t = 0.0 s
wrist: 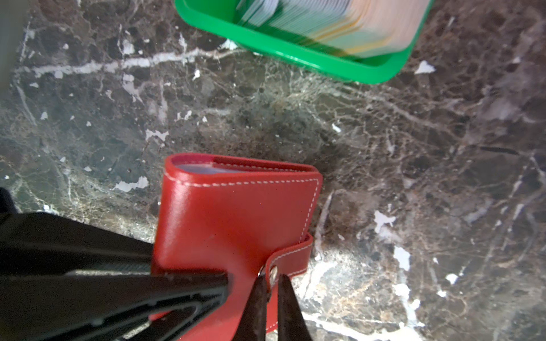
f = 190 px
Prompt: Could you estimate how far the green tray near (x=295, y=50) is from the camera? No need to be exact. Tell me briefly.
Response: About 7 centimetres.

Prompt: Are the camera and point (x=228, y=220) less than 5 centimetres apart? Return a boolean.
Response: False

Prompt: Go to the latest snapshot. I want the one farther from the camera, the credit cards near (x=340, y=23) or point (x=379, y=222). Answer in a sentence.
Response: Point (x=379, y=222) is more distant.

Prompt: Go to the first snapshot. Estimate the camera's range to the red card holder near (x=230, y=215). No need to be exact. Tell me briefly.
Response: Estimated at 8 centimetres.

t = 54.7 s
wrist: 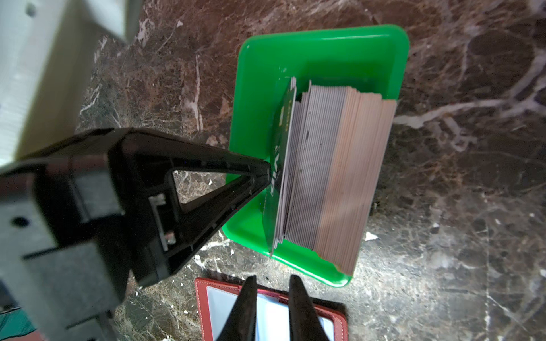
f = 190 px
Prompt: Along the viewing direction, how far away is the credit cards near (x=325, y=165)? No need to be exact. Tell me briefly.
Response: Somewhere near 10 centimetres.

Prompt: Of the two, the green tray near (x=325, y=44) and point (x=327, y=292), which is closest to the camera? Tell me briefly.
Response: The green tray near (x=325, y=44), I think.

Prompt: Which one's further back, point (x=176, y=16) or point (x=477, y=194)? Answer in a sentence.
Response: I'd go with point (x=176, y=16).

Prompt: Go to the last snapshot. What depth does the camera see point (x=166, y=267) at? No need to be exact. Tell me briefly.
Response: Looks like 9 centimetres.

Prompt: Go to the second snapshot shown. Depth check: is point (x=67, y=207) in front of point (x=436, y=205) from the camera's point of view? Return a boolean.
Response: True

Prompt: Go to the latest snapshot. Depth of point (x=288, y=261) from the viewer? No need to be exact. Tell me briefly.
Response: Roughly 12 centimetres.

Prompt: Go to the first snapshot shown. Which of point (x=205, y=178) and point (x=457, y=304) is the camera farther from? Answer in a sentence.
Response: It would be point (x=457, y=304).

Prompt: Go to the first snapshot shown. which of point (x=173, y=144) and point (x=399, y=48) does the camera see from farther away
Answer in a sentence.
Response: The farther one is point (x=173, y=144).

